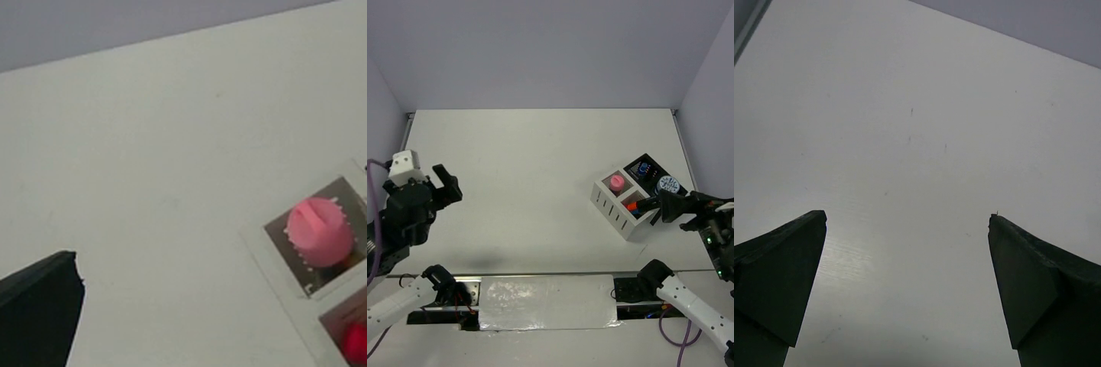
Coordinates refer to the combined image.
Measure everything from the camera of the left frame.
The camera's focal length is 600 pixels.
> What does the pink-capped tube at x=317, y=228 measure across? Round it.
4 cm.
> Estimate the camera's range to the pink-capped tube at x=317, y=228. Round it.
41 cm.
